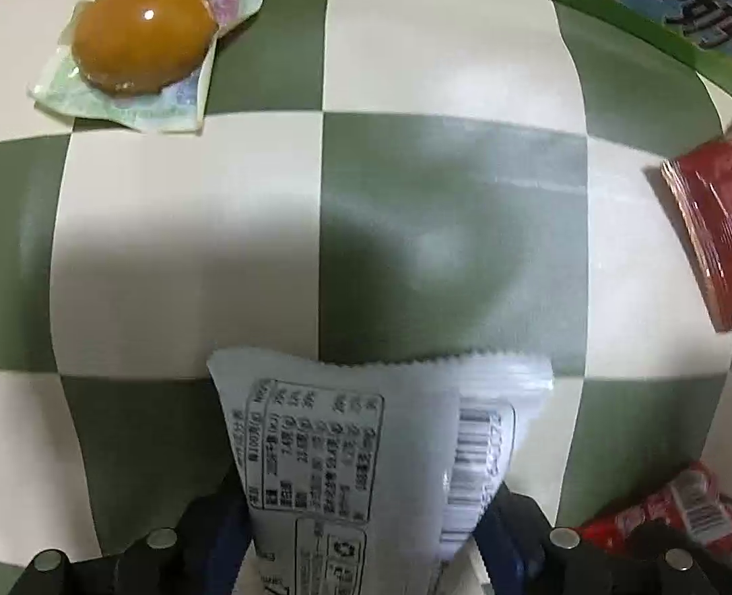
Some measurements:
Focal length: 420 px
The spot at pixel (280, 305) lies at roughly 10cm from the camera.
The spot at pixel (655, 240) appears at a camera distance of 11cm.
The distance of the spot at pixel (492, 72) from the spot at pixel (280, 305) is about 9cm.
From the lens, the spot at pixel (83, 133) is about 10cm away.
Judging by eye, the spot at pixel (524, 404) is 9cm from the camera.
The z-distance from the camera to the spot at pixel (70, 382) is 10cm.
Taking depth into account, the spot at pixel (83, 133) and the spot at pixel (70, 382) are 8cm apart.
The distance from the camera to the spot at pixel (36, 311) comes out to 10cm.
